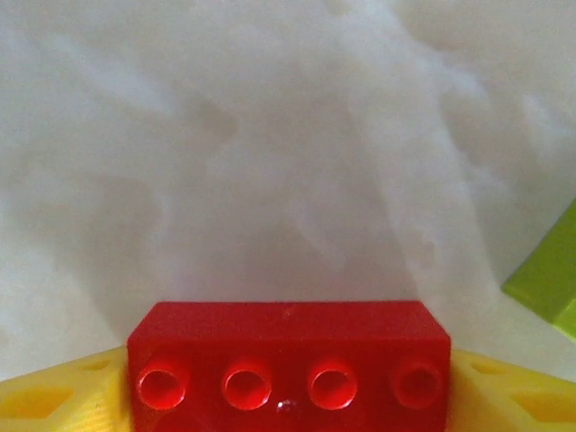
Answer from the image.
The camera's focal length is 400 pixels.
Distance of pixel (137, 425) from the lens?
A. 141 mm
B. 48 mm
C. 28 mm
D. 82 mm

D

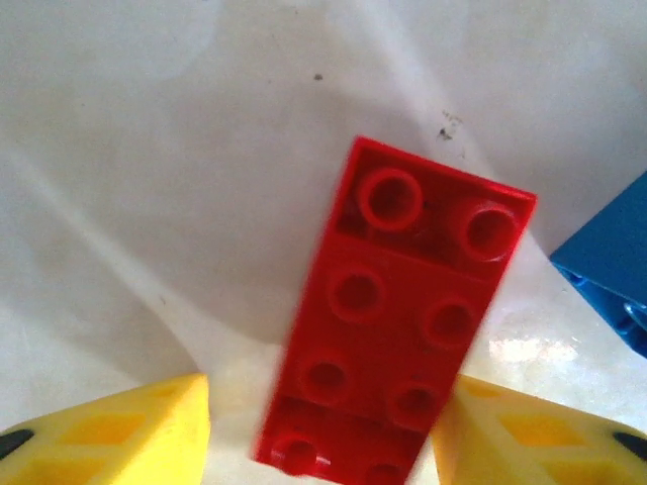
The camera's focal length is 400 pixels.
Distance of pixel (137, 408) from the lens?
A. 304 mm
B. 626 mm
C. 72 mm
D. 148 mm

C

